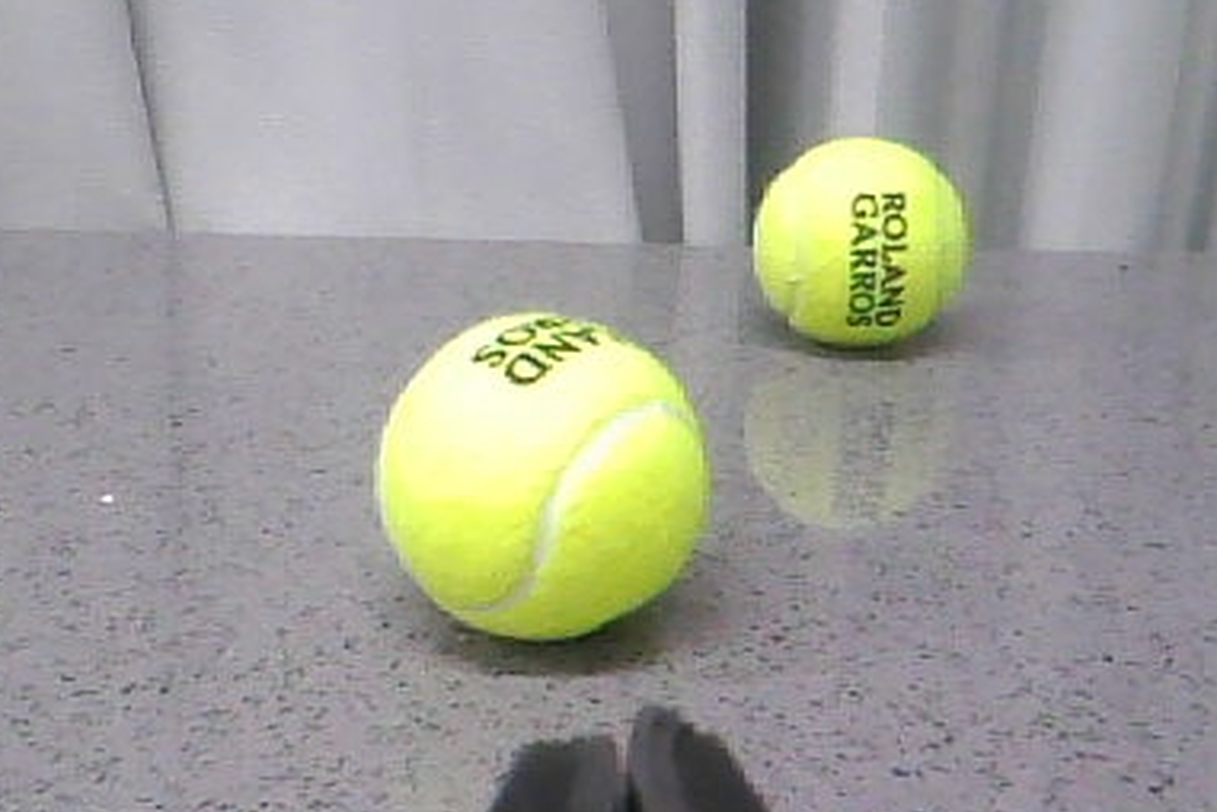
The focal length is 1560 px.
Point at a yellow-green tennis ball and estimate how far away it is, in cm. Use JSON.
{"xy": [544, 474], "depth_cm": 29.9}
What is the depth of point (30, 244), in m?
0.658
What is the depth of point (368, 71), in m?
0.643
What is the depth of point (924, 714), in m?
0.308
